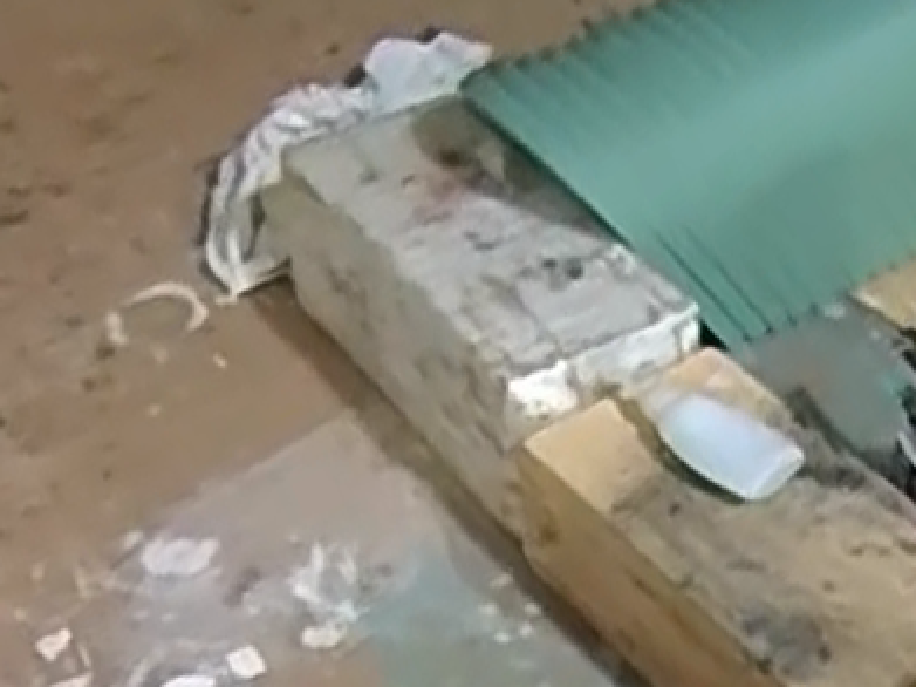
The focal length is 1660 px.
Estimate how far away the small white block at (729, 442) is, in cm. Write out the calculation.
Endpoints: (658, 410), (790, 481)
True span ≈ 6.3 cm
Span in pixels = √((790 − 658)² + (481 − 410)²) = 150 px
Depth = focal length × true span / span in pixels = 1660 × 6.3 / 150 = 69.7 cm
